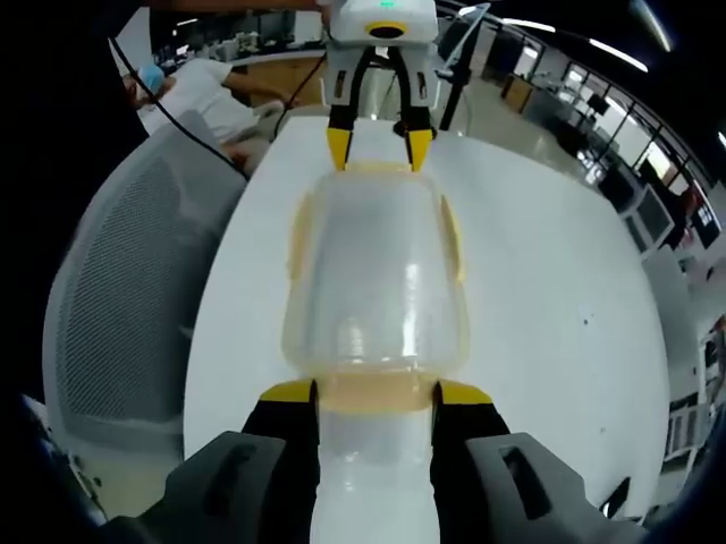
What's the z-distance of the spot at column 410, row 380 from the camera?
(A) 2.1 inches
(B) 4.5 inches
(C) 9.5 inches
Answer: B
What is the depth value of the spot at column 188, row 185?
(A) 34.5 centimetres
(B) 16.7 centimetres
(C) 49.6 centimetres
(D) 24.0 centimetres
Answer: D
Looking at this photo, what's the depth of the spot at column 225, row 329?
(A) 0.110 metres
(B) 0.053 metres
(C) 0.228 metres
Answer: C
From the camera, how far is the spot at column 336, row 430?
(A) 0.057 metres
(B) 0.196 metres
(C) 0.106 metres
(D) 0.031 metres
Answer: B
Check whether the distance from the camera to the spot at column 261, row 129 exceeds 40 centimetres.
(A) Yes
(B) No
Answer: A
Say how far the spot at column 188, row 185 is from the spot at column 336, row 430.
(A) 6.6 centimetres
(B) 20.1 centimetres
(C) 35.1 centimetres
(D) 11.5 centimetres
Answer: C
